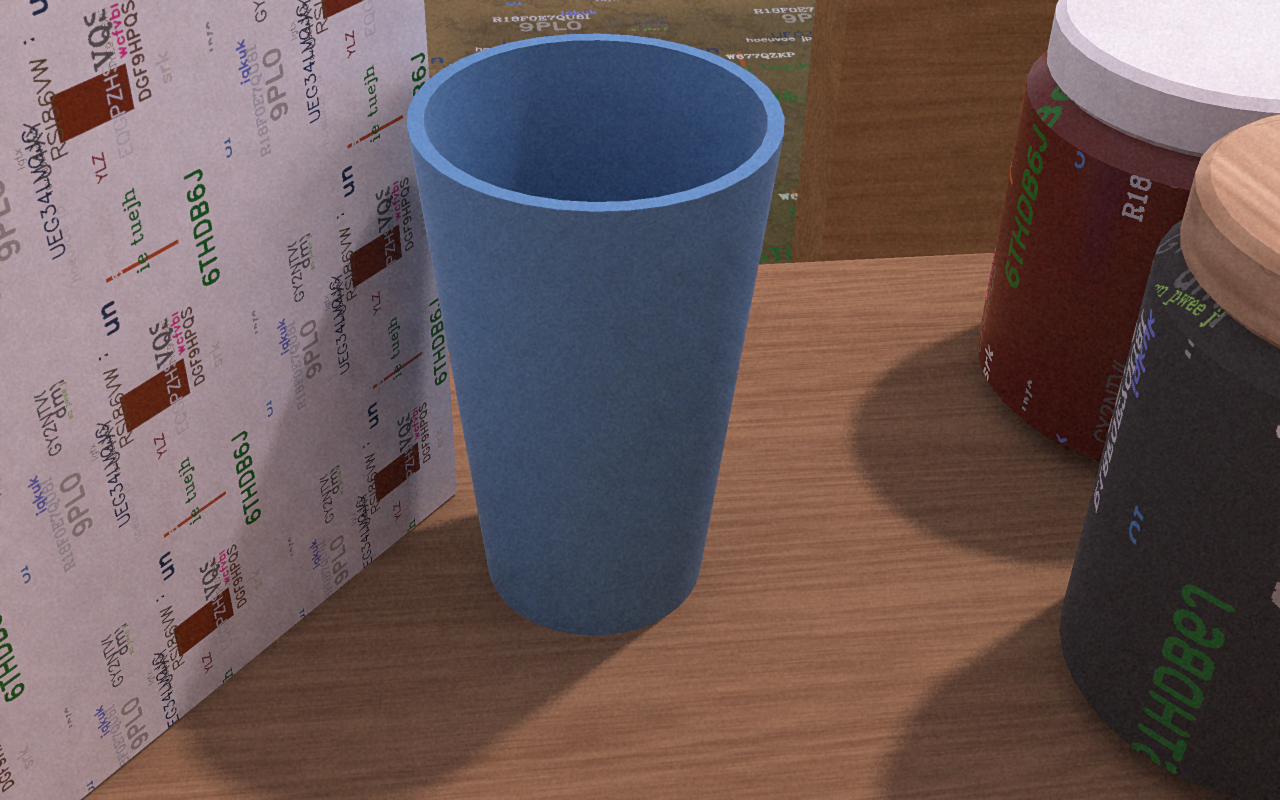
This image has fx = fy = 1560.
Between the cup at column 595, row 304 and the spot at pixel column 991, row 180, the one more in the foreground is the cup at column 595, row 304.
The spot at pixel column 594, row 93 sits 12 inches from the camera.
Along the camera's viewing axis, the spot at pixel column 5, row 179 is 9 inches out.
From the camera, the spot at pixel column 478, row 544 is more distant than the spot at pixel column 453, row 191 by 3 inches.
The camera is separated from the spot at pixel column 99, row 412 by 10 inches.
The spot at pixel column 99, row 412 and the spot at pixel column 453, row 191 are 3 inches apart.
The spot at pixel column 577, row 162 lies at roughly 13 inches from the camera.
